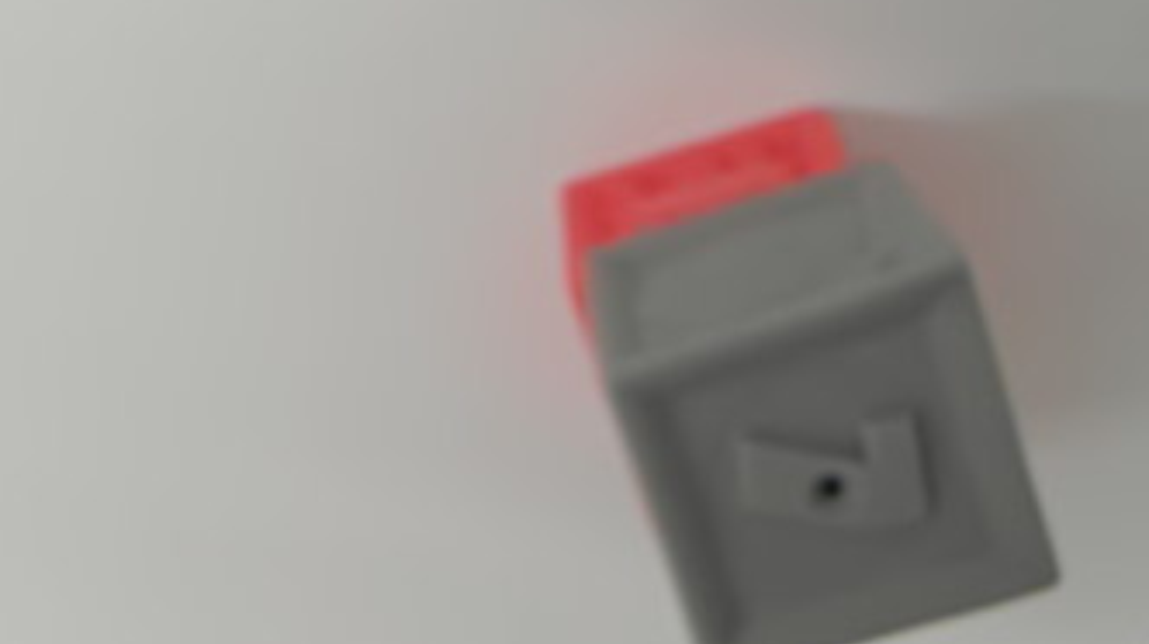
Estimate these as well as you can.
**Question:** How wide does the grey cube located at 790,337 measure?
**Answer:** 5.2 cm

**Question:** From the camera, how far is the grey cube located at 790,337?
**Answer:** 24.8 cm

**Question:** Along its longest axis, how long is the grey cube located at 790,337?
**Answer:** 7.3 cm

